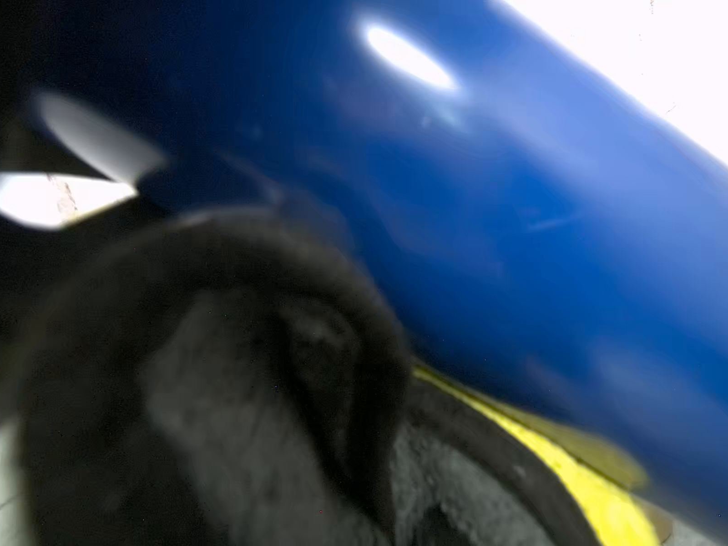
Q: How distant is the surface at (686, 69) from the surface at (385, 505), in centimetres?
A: About 71.6 centimetres.
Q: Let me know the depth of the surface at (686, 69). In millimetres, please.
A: About 439 millimetres.
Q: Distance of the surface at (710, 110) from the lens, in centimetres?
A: About 44.1 centimetres.
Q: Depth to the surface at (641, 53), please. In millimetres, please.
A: About 453 millimetres.
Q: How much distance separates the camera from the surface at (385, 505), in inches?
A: About 2.8 inches.
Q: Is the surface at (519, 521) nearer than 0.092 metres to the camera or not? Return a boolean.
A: True
